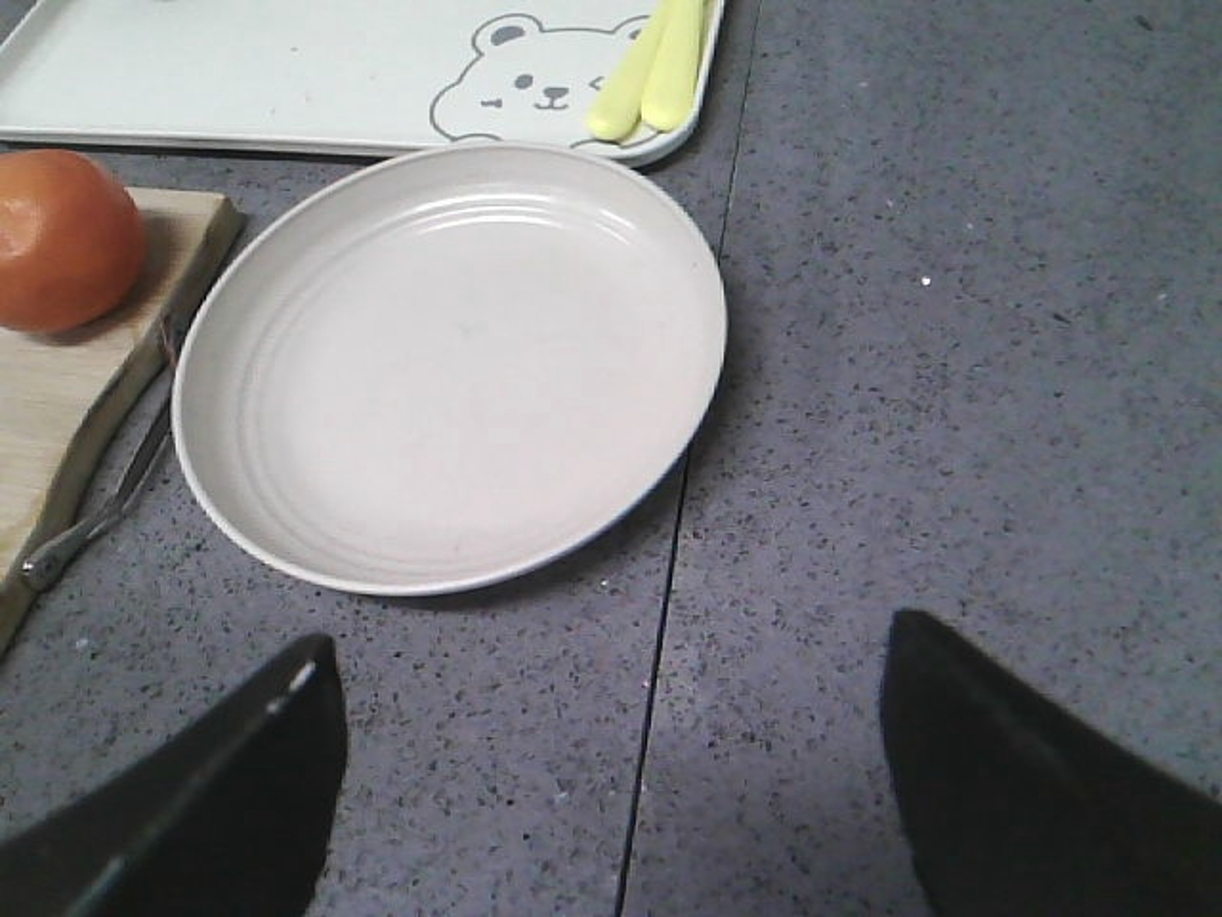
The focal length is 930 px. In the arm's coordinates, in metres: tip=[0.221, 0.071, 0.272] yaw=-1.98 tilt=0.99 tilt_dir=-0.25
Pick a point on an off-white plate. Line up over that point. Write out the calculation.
Off-white plate: pixel (451, 363)
Going straight down, the gripper lands at: (771, 895)
Offset right in the image ~ -0.095 m
Offset up in the image ~ 0.183 m
Image right, in the arm's axes = (cos(yaw), sin(yaw)) = (cos(-1.98), sin(-1.98)) = (-0.398, -0.917)
Image up, in the arm's axes = (-sin(yaw), cos(yaw)) = (0.917, -0.398)
Move = offset right * image right + offset up * image up = -0.095 * (-0.398, -0.917) + 0.183 * (0.917, -0.398) = (0.206, 0.014) m
Goal = tip + move = (0.221, 0.071) + (0.206, 0.014) = (0.427, 0.085) m
Length of the move = sqrt(0.206**2 + 0.014**2) = 0.206 m
Already lined up (within 0.02 m)? 0.206 >= 0.02, so no
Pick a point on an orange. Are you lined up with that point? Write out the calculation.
Orange: pixel (63, 239)
Going straight down, the gripper lands at: (771, 895)
Offset right in the image ~ -0.222 m
Offset up in the image ~ 0.220 m
Image right, in the arm's axes = (cos(yaw), sin(yaw)) = (cos(-1.98), sin(-1.98)) = (-0.398, -0.917)
Image up, in the arm's axes = (-sin(yaw), cos(yaw)) = (0.917, -0.398)
Move = offset right * image right + offset up * image up = -0.222 * (-0.398, -0.917) + 0.220 * (0.917, -0.398) = (0.290, 0.116) m
Goal = tip + move = (0.221, 0.071) + (0.290, 0.116) = (0.511, 0.187) m
Length of the move = sqrt(0.290**2 + 0.116**2) = 0.312 m
Lined up (within 0.02 m)? 0.312 >= 0.02, so no
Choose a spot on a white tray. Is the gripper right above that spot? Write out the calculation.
White tray: pixel (249, 73)
Going straight down, the gripper lands at: (771, 895)
Offset right in the image ~ -0.209 m
Offset up in the image ~ 0.380 m
Image right, in the arm's axes = (cos(yaw), sin(yaw)) = (cos(-1.98), sin(-1.98)) = (-0.398, -0.917)
Image up, in the arm's axes = (-sin(yaw), cos(yaw)) = (0.917, -0.398)
Move = offset right * image right + offset up * image up = -0.209 * (-0.398, -0.917) + 0.380 * (0.917, -0.398) = (0.432, 0.040) m
Goal = tip + move = (0.221, 0.071) + (0.432, 0.040) = (0.653, 0.111) m
Length of the move = sqrt(0.432**2 + 0.040**2) = 0.434 m
Lined up (within 0.02 m)? 0.434 >= 0.02, so no
